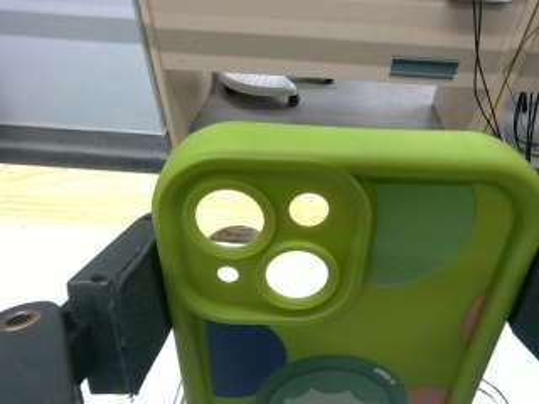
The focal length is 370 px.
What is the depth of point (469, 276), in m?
0.068
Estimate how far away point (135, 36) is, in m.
1.175
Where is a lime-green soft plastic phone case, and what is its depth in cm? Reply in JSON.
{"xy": [346, 312], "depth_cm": 7.1}
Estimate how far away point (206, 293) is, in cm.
7.0
